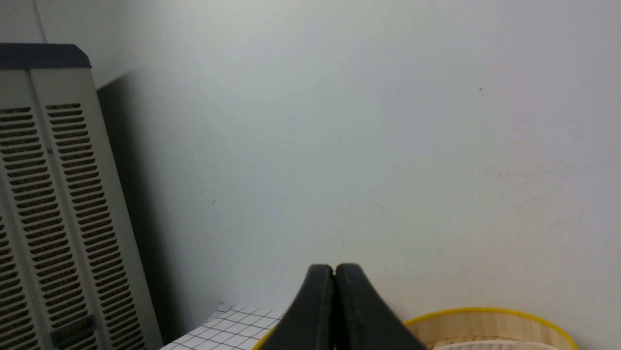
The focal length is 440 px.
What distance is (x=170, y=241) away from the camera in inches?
43.08

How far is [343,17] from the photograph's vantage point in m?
0.655

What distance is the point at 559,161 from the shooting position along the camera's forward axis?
556mm

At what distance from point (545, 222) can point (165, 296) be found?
3.153ft

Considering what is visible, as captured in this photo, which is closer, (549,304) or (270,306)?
(549,304)

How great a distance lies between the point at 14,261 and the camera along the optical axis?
833 mm

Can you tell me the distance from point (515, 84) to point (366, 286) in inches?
21.01

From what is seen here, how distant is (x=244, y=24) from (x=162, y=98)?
29.1 centimetres

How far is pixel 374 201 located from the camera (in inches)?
28.55

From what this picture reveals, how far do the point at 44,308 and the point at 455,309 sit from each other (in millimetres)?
778

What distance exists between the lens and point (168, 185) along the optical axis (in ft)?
3.371

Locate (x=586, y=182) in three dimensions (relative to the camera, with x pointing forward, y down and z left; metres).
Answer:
(0.547, -0.001, -0.330)

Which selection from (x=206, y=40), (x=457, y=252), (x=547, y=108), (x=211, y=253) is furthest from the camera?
(x=211, y=253)

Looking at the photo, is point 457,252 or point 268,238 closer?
point 457,252

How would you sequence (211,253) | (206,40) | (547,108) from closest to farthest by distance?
(547,108), (206,40), (211,253)

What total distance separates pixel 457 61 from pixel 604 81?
16.9 cm

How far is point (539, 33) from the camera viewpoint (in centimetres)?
52.3

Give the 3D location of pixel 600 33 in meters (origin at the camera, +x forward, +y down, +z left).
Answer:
(0.490, -0.166, -0.313)

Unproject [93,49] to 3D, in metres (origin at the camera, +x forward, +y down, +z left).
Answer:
(1.039, -0.314, 0.531)

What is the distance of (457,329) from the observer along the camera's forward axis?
683 millimetres

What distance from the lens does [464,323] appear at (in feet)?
2.232

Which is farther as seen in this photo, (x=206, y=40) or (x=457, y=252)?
(x=206, y=40)

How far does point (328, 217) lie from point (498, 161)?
31.1cm
